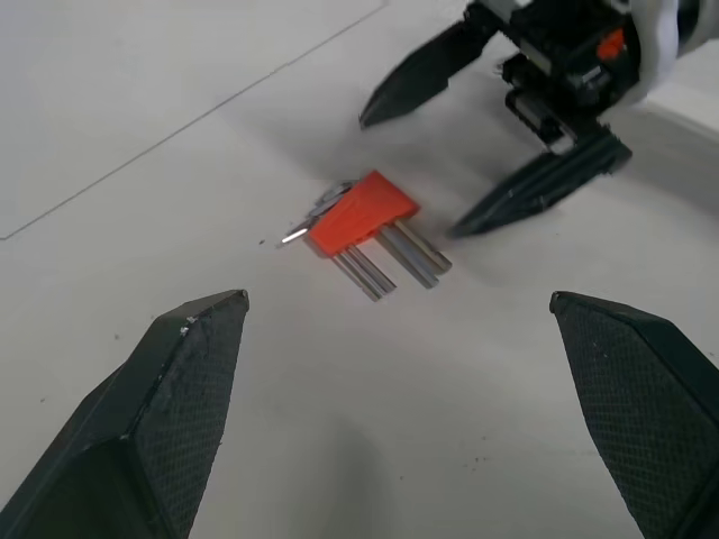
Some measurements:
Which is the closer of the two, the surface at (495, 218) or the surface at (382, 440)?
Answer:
the surface at (382, 440)
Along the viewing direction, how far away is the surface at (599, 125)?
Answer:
~0.177 m
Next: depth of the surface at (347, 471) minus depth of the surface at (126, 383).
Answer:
~0.085 m
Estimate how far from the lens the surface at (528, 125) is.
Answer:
~0.207 m
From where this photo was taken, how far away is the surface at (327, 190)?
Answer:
~0.226 m
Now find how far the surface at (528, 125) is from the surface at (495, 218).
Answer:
~0.058 m
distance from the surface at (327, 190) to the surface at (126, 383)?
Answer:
~0.174 m
